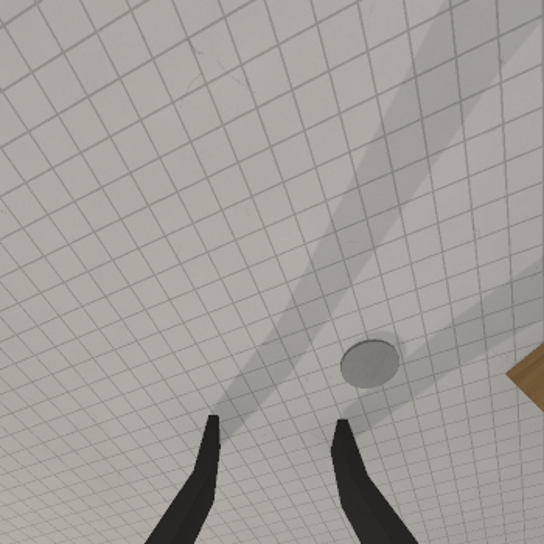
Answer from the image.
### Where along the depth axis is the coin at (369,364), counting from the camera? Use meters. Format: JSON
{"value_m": 0.127}

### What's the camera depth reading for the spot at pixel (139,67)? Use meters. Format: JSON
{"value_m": 0.095}

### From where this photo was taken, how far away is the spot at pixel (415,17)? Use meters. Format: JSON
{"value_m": 0.095}

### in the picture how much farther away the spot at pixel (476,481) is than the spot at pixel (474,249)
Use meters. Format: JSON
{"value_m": 0.040}

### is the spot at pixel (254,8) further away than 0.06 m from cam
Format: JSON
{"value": true}

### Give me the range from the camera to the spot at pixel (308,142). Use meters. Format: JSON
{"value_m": 0.103}

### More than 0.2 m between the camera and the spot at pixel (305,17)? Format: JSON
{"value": false}

